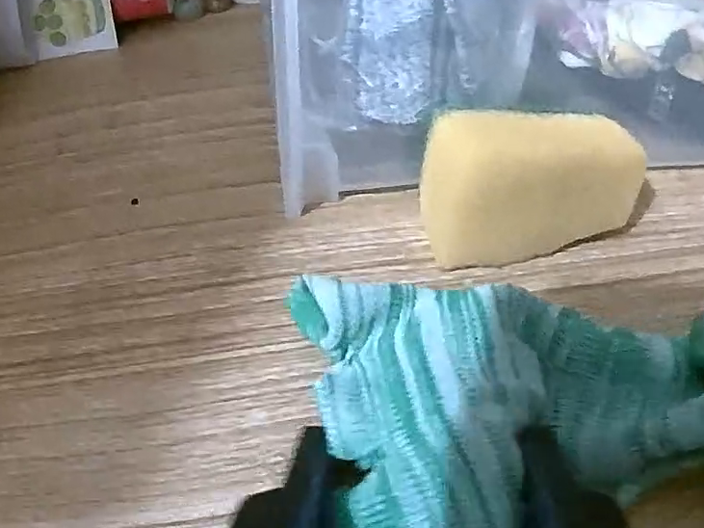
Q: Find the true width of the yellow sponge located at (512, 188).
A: Around 42 mm.
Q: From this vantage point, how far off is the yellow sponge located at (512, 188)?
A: Around 155 mm.
